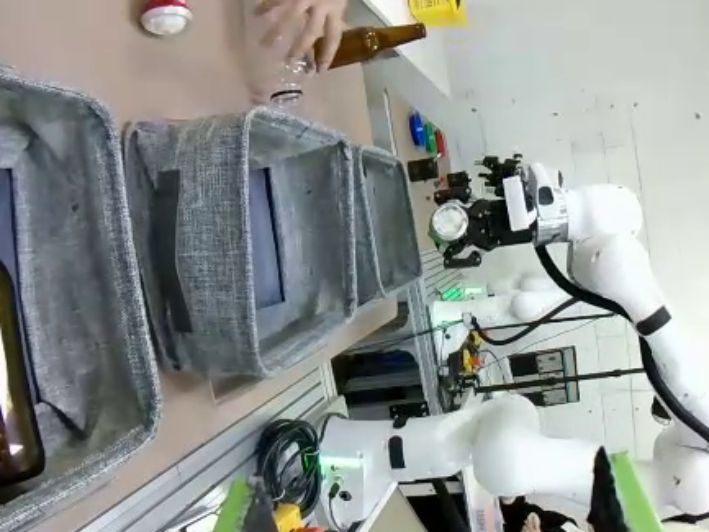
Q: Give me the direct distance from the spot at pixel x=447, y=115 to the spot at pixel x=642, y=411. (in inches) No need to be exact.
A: 82 inches.
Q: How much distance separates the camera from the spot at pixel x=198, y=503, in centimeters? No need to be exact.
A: 70 centimeters.
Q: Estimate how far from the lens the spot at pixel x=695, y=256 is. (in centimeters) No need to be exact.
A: 304 centimeters.
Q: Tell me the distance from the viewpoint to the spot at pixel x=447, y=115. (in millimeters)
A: 3435 millimeters.
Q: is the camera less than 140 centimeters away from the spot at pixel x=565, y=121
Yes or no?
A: No.
